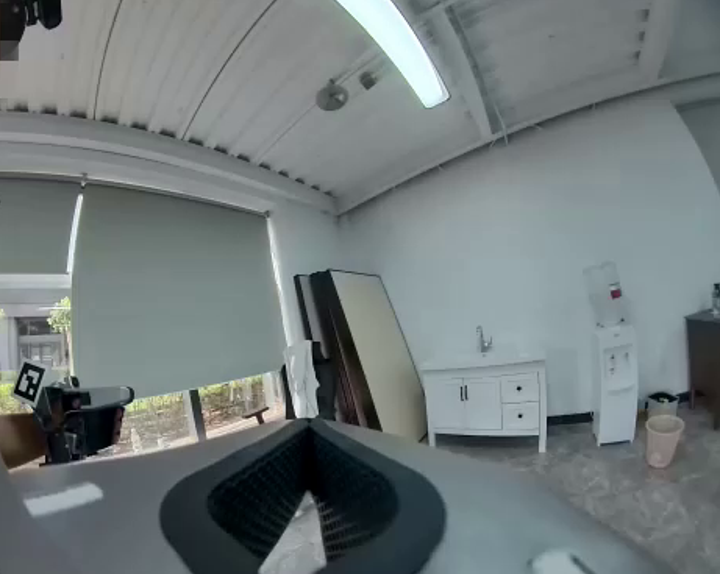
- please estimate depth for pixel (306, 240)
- It's roughly 265.0 cm from the lens.
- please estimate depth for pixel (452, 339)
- It's roughly 243.7 cm from the lens.
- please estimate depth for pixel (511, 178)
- It's roughly 215.6 cm from the lens.
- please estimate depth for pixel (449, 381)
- It's roughly 194.7 cm from the lens.
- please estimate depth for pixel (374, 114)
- It's roughly 188.7 cm from the lens.
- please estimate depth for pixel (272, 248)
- It's roughly 239.7 cm from the lens.
